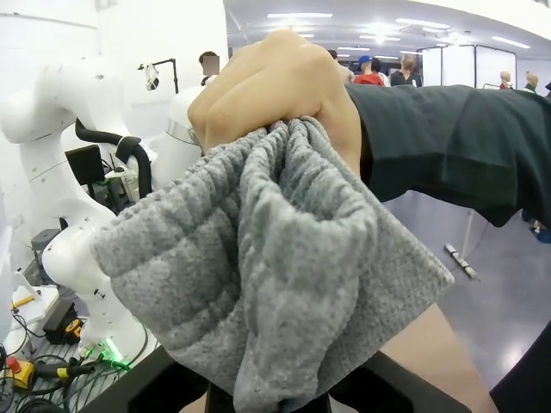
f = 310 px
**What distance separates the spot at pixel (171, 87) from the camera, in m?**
Somewhere near 2.331 m.

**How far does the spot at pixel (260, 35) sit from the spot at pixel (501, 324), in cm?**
approx 609.1 cm

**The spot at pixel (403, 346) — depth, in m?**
The spot at pixel (403, 346) sits about 0.560 m away.

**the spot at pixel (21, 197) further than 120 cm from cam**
yep

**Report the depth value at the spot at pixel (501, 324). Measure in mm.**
Looks like 1509 mm.

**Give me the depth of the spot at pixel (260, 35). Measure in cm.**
It's about 551.2 cm away.

